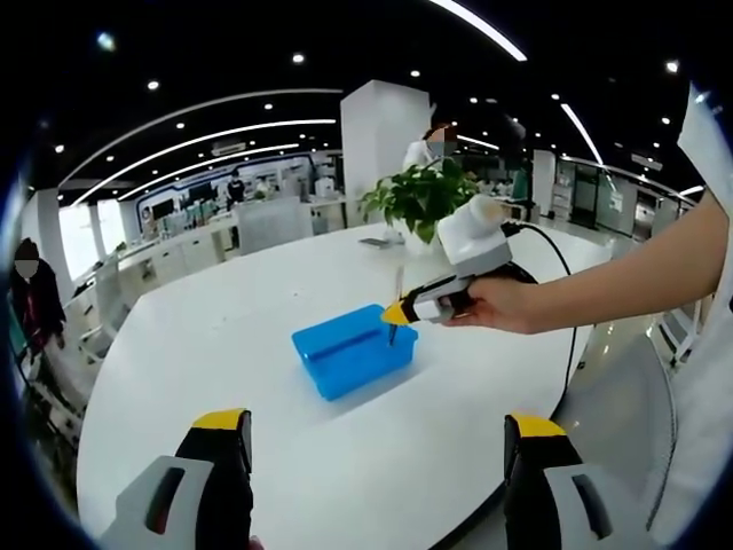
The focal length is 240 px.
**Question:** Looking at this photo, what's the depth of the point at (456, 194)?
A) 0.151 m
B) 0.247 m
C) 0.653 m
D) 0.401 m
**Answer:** C)

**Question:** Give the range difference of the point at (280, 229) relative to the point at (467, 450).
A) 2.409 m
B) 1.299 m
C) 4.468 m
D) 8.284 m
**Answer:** B)

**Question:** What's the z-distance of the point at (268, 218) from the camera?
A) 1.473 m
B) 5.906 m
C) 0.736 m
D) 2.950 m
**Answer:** A)

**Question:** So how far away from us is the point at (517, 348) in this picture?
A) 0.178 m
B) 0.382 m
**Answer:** B)

